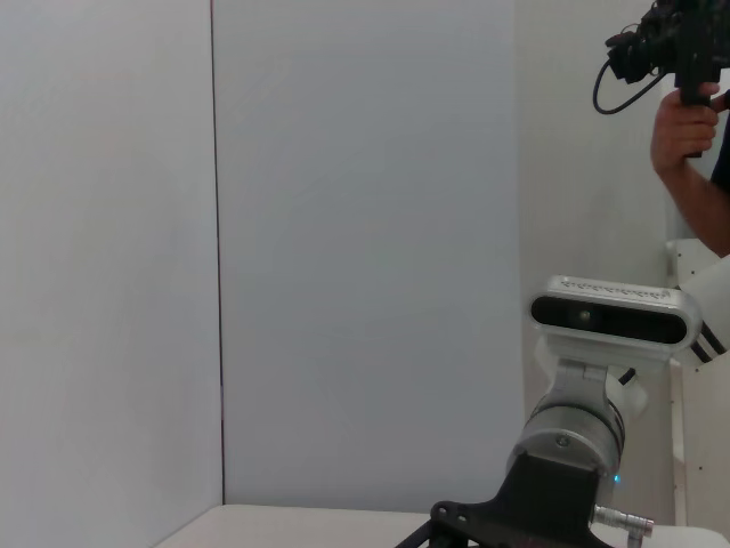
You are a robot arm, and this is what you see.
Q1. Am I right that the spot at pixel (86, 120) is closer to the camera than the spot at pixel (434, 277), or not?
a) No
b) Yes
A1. b

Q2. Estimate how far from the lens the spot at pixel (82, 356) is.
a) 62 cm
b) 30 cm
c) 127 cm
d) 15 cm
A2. a

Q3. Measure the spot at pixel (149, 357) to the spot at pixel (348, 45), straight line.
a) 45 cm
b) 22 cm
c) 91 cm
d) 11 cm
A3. a

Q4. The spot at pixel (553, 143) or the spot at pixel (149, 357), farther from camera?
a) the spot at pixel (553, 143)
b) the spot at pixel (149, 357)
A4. a

